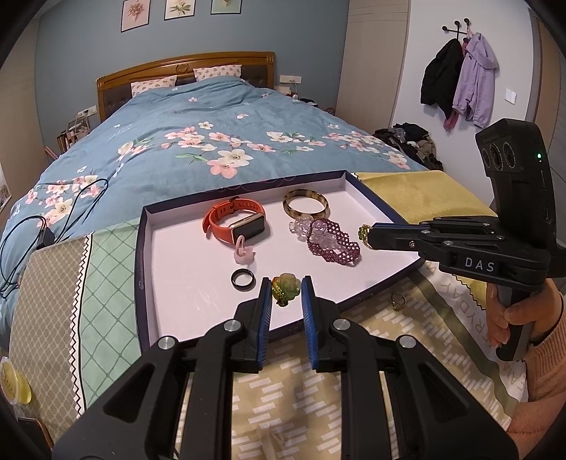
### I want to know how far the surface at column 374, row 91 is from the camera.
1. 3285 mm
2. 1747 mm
2

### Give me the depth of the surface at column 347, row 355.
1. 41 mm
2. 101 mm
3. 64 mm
3

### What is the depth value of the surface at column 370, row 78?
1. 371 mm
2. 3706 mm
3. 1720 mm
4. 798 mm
3

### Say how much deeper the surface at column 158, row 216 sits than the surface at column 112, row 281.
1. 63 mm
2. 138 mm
1

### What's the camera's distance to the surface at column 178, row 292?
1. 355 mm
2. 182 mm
2

